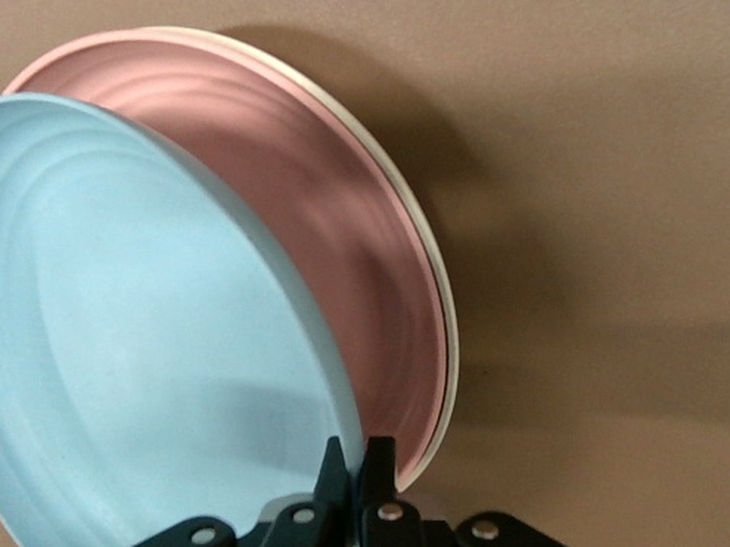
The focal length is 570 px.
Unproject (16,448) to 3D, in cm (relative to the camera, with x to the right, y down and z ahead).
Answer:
(-13.0, 6.6, 22.3)

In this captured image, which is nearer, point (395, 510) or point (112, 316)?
point (395, 510)

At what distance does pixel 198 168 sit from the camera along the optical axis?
0.129 metres

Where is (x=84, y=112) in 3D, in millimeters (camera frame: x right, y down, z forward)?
(-68, -39, 142)

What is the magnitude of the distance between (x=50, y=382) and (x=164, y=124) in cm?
10.9

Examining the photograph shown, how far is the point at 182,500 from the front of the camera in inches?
8.27

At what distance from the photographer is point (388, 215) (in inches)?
6.54

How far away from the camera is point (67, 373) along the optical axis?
218 mm

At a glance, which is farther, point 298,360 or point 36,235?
point 36,235

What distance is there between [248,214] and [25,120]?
3.00 inches

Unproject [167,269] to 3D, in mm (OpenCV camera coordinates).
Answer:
(-58, -1, 173)

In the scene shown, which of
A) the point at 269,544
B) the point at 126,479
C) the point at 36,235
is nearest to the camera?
the point at 269,544

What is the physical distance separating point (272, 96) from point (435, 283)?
0.072 m

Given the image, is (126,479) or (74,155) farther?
(126,479)

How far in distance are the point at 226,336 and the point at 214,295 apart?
0.013 metres

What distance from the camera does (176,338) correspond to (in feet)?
0.602

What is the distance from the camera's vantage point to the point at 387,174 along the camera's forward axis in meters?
0.158

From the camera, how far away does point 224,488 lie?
19.8cm

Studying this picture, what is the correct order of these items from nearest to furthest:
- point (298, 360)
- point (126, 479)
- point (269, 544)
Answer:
point (269, 544) → point (298, 360) → point (126, 479)

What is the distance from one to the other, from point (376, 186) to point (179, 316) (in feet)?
0.239

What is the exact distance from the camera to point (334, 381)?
0.430ft

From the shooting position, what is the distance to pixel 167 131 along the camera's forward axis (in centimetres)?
18.7

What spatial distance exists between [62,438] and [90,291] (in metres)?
0.070
